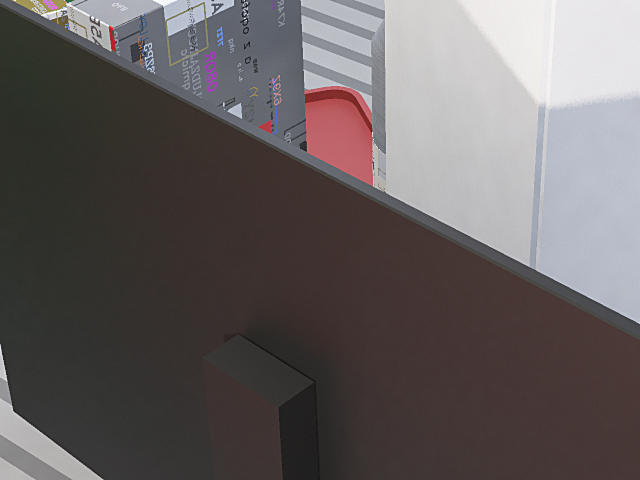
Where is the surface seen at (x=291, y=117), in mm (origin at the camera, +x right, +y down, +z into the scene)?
(-22, -96, 1248)

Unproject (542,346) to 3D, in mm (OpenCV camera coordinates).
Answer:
(91, 44, 656)

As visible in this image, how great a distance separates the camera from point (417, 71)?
94.5 centimetres

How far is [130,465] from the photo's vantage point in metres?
0.99

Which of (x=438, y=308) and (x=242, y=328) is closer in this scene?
(x=438, y=308)

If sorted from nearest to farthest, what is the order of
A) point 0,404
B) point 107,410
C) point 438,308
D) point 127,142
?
point 438,308 → point 127,142 → point 107,410 → point 0,404

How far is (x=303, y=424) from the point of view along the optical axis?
0.80m

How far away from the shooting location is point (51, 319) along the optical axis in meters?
0.98

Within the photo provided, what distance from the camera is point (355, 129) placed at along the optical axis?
4.890 ft

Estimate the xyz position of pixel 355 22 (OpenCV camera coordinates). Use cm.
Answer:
(3.7, -22.7, 166.2)

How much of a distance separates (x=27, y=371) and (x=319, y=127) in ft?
1.74

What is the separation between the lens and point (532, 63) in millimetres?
754

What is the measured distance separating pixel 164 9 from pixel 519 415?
20.26 inches

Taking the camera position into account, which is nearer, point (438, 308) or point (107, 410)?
point (438, 308)

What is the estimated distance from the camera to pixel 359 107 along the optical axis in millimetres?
1510

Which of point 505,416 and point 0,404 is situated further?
point 0,404

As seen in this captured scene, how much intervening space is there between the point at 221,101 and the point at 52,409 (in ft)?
0.91

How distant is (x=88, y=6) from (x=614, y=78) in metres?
0.47

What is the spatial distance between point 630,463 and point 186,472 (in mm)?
359

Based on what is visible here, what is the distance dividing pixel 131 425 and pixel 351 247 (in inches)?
11.69

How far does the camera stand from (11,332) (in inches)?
40.51

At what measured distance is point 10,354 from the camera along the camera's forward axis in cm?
104.6

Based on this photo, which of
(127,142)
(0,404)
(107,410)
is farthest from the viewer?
(0,404)
